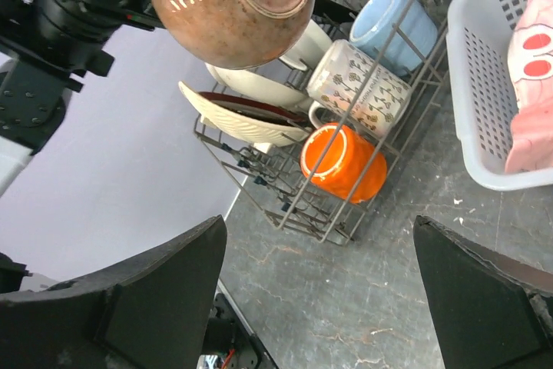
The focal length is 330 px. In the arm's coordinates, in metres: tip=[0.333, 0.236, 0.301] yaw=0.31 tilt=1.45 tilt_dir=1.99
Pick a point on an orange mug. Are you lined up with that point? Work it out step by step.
Orange mug: pixel (336, 176)
Going straight down, the gripper lands at: (509, 306)
Error right in the image ≈ -0.122 m
Error up in the image ≈ 0.149 m
Image right, in the arm's axes = (cos(yaw), sin(yaw)) = (cos(0.31), sin(0.31)) = (0.952, 0.305)
Image up, in the arm's axes = (-sin(yaw), cos(yaw)) = (-0.305, 0.952)
Move = error right × image right + error up × image up = -0.122 × (0.952, 0.305) + 0.149 × (-0.305, 0.952) = (-0.162, 0.105) m
New position = tip + move = (0.333, 0.236) + (-0.162, 0.105) = (0.171, 0.341) m
Length of the move = √((-0.162)² + 0.105²) = 0.193 m
Lined up (within 0.02 m)? 0.193 ≥ 0.02, so no
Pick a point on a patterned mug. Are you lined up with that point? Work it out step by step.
Patterned mug: pixel (341, 73)
Going straight down, the gripper lands at: (509, 306)
Error right in the image ≈ -0.081 m
Error up in the image ≈ 0.265 m
Image right, in the arm's axes = (cos(yaw), sin(yaw)) = (cos(0.31), sin(0.31)) = (0.952, 0.305)
Image up, in the arm's axes = (-sin(yaw), cos(yaw)) = (-0.305, 0.952)
Move = error right × image right + error up × image up = -0.081 × (0.952, 0.305) + 0.265 × (-0.305, 0.952) = (-0.158, 0.228) m
New position = tip + move = (0.333, 0.236) + (-0.158, 0.228) = (0.175, 0.464) m
Length of the move = √((-0.158)² + 0.228²) = 0.277 m
Lined up (within 0.02 m)? 0.277 ≥ 0.02, so no
